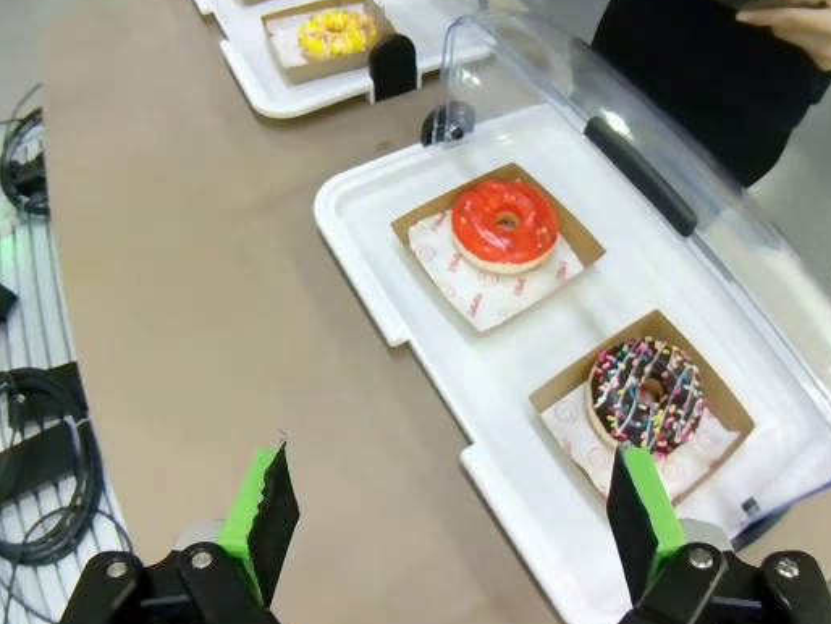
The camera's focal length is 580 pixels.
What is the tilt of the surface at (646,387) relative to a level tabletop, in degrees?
6

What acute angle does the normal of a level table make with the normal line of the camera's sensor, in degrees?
29

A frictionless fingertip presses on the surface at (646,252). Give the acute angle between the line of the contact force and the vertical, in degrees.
2

